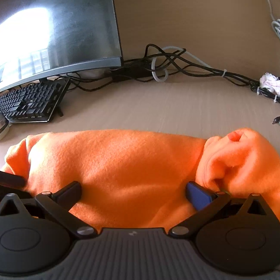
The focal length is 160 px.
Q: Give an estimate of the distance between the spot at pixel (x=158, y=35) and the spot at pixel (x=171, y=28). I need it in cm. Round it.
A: Roughly 4 cm in a straight line.
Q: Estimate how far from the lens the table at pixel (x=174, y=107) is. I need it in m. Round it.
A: Maybe 0.28 m.
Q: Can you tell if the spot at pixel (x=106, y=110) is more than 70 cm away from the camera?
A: No
